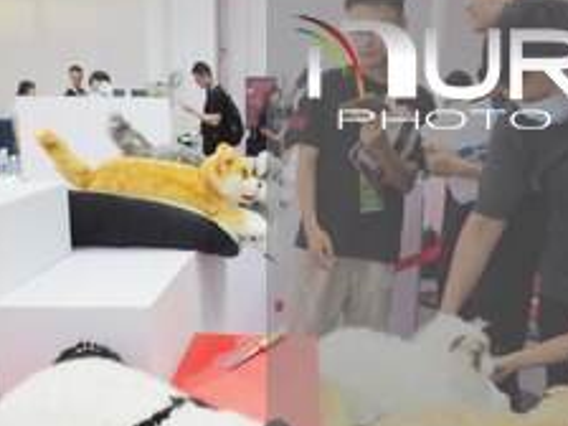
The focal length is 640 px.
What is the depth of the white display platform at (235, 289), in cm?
198.2
